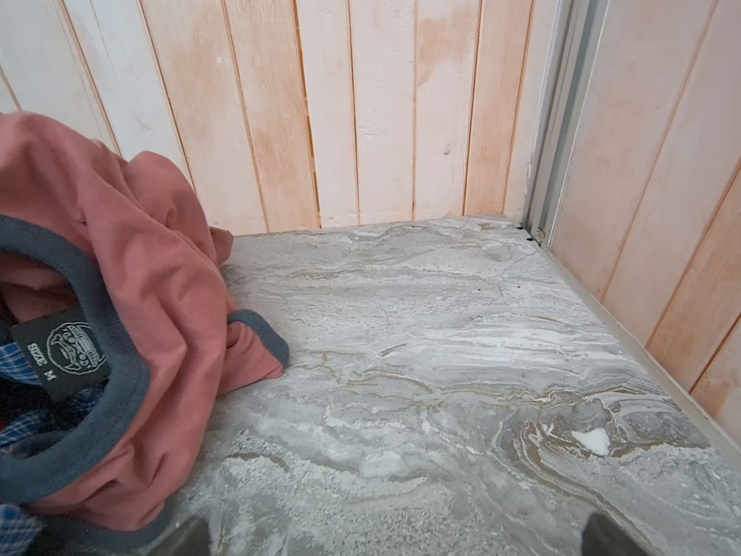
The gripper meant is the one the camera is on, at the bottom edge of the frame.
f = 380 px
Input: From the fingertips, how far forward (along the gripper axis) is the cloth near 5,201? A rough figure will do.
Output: Ignoring sideways offset, the cloth near 5,201 is ahead of the fingertips along the gripper's axis by 0.11 metres.
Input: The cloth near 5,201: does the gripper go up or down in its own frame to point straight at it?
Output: In the gripper's own frame, the vertical direction toward the cloth near 5,201 is up.
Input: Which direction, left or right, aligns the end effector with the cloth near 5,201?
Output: In this image, the cloth near 5,201 sits on the gripper's left.
